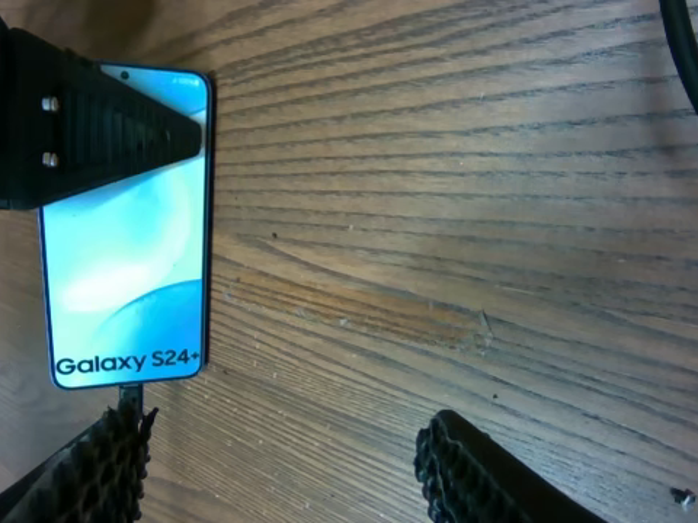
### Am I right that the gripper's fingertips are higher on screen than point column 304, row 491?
yes

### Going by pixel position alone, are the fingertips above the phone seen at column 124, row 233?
no

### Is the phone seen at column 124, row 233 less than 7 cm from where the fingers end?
no

